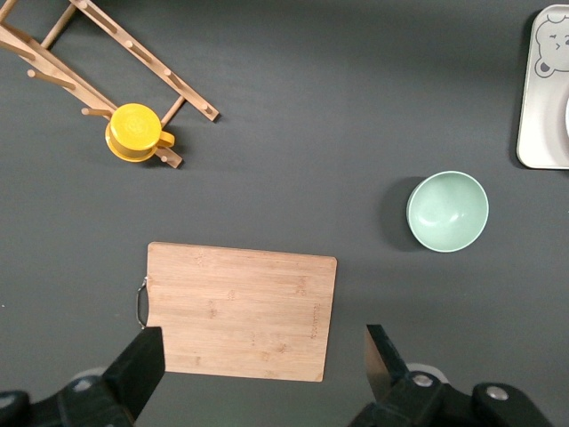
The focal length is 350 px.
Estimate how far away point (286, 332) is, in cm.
62.5
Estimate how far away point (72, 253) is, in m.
0.61
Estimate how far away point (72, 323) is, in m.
0.62
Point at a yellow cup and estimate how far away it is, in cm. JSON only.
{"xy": [135, 133], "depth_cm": 47.9}
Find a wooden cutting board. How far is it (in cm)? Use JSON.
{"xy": [237, 311], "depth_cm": 61.9}
